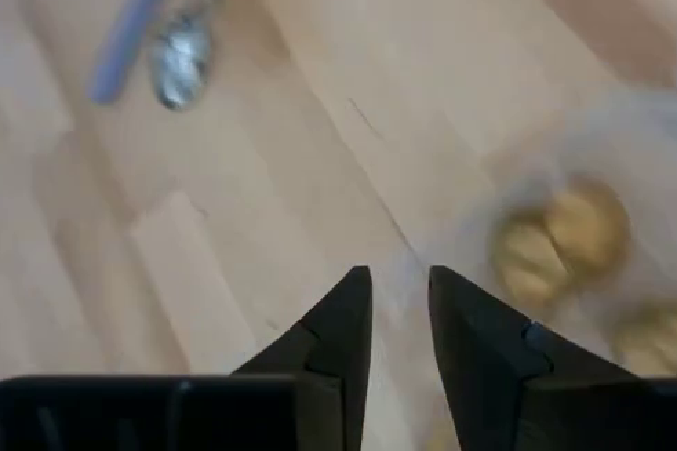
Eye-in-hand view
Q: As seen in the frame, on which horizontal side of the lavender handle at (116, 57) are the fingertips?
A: right
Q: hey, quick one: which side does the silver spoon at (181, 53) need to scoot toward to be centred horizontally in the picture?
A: right
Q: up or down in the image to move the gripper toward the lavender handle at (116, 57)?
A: up
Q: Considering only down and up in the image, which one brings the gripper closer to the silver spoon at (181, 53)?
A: up
